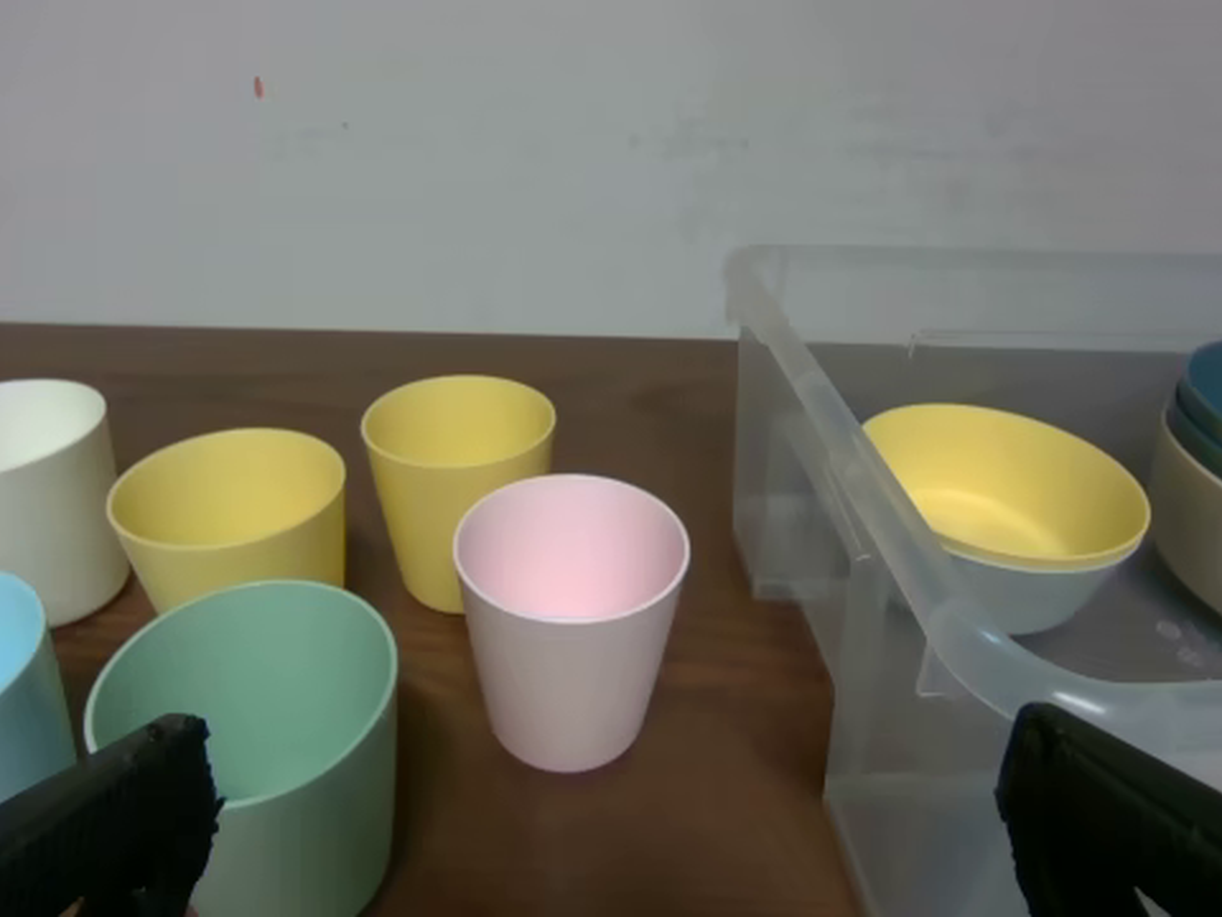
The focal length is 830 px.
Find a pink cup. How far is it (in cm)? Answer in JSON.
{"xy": [571, 538], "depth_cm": 30.4}
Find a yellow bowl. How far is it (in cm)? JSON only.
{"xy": [1029, 500], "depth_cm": 37.7}
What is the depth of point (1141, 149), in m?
0.530
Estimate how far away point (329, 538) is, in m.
0.292
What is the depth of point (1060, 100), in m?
0.514
